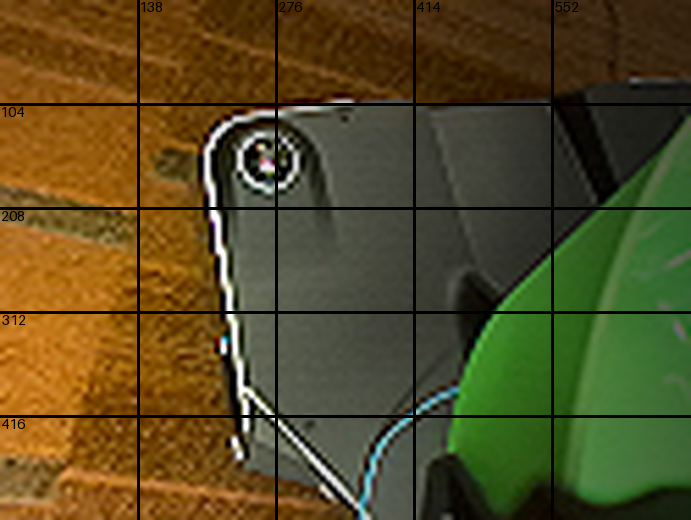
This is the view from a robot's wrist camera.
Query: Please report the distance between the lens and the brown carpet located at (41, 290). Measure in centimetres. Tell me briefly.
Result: 67.6 centimetres from the camera.
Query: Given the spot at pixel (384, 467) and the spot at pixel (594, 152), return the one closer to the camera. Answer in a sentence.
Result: I'd say the spot at pixel (384, 467).
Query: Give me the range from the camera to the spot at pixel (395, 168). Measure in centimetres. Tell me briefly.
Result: Estimated at 49.2 centimetres.
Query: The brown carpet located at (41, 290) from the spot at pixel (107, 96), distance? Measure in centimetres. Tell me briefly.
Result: ~28.0 centimetres
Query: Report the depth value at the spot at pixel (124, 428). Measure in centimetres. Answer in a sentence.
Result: The depth is 66.5 centimetres.
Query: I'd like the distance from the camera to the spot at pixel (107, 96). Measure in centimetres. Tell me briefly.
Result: Estimated at 73.0 centimetres.
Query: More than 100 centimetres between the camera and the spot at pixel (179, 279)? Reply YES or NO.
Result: NO
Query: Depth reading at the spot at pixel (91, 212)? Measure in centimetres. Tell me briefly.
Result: Depth: 70.1 centimetres.
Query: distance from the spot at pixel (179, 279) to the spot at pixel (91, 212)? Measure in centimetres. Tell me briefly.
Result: Roughly 14.6 centimetres in a straight line.
